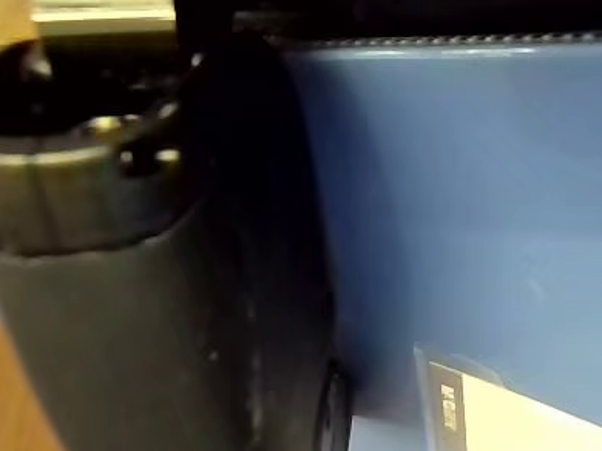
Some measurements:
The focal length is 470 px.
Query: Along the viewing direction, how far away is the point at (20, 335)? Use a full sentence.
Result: The depth of the point at (20, 335) is 7.9cm.
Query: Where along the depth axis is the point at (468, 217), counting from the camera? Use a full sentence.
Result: From the viewpoint of this photo, the point at (468, 217) is 7.0cm away.
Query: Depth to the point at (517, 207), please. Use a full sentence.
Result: The point at (517, 207) is at a depth of 6.5cm.
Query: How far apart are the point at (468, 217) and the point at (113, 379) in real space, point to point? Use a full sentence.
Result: The 3D distance between the point at (468, 217) and the point at (113, 379) comes to 5.8cm.
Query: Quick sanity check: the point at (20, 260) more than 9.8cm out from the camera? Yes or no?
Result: no
